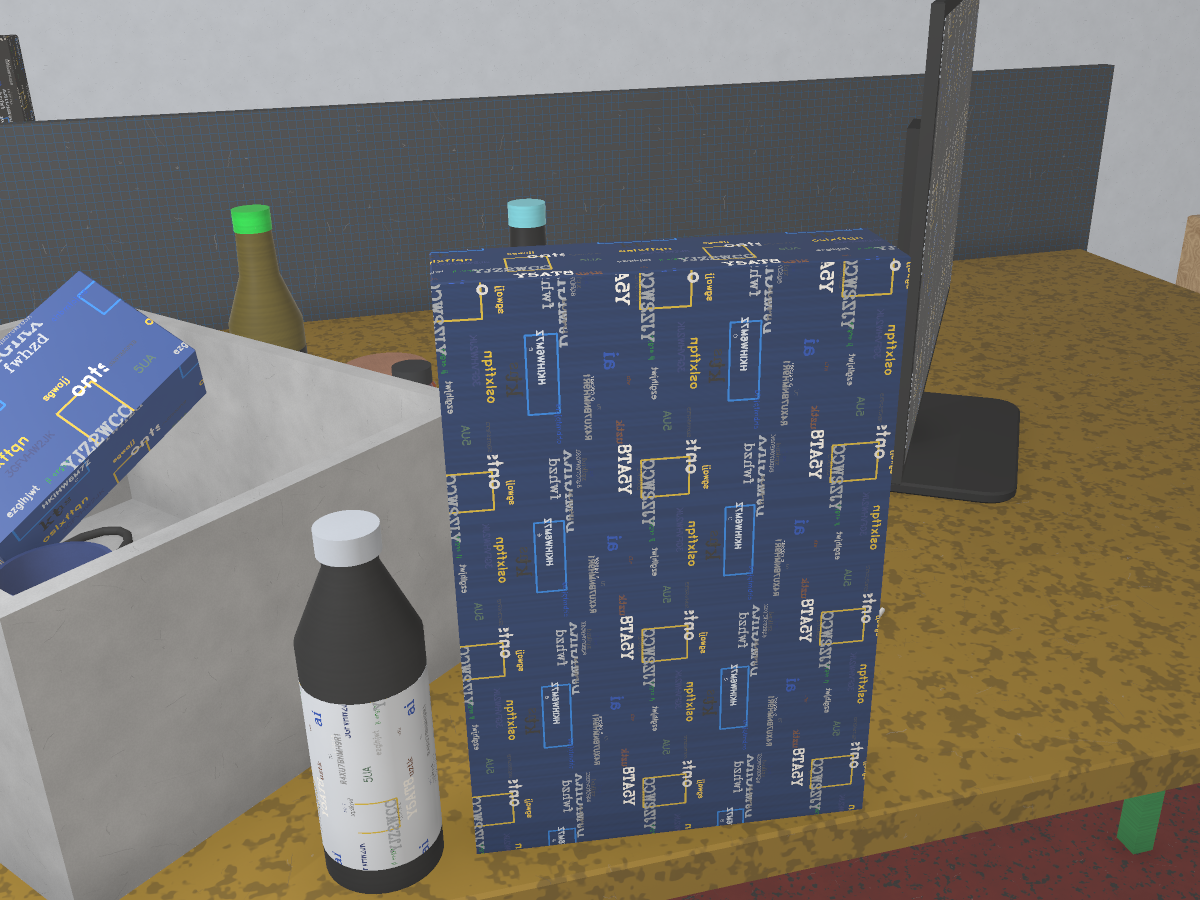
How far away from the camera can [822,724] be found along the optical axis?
589 millimetres

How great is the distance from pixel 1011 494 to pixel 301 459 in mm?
555

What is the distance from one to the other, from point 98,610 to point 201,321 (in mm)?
937

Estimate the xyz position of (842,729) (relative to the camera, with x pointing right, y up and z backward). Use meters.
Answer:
(0.123, -0.142, -0.592)

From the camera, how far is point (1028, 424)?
1088mm

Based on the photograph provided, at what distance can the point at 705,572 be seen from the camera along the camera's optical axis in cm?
54.4

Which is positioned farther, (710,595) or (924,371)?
(924,371)

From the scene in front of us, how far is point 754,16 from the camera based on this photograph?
3.646 metres

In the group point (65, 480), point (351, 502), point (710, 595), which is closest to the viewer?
point (710, 595)

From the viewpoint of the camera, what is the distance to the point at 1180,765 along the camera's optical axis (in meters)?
0.661

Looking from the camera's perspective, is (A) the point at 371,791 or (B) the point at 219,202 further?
(B) the point at 219,202

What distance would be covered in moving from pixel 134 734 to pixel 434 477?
218 mm

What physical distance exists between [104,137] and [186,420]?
1.878 ft

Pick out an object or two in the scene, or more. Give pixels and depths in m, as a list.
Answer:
- box [667,524]: 0.531 m

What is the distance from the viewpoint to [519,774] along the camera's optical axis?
0.575 meters

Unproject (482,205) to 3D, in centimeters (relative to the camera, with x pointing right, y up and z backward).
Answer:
(-14.4, 29.9, -143.0)

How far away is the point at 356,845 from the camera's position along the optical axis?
557 mm

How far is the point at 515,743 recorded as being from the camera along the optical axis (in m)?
0.567
